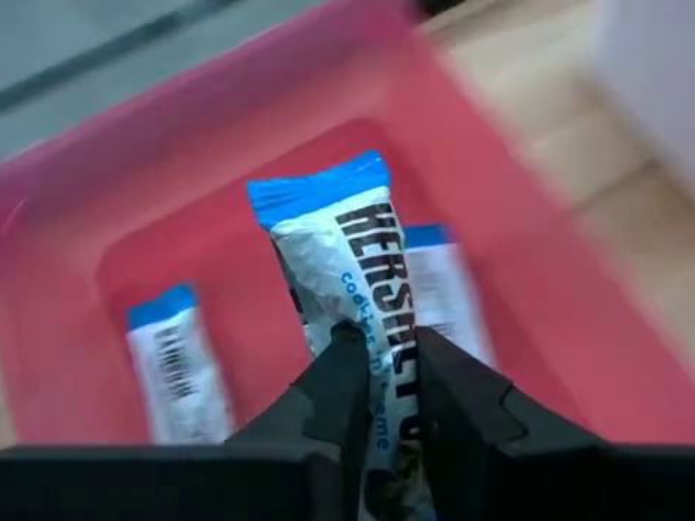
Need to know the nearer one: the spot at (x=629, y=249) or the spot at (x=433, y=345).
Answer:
spot at (x=433, y=345)
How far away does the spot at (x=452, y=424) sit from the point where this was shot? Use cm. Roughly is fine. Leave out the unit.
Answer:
7
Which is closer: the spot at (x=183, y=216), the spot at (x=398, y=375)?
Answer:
spot at (x=398, y=375)
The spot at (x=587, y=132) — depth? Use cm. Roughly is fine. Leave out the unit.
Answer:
24
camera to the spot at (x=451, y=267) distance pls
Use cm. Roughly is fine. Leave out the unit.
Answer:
21
